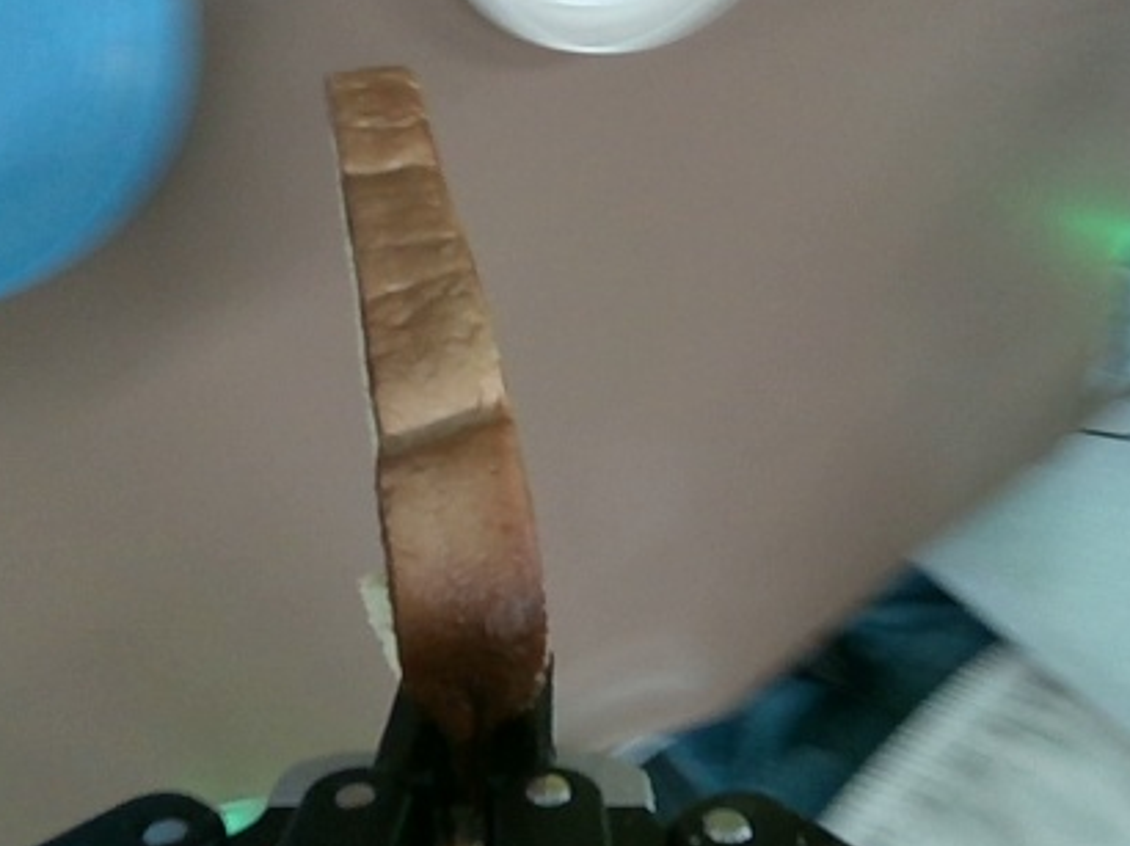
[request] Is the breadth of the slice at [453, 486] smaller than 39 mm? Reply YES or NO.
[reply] YES
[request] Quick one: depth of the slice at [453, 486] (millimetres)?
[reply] 123 mm
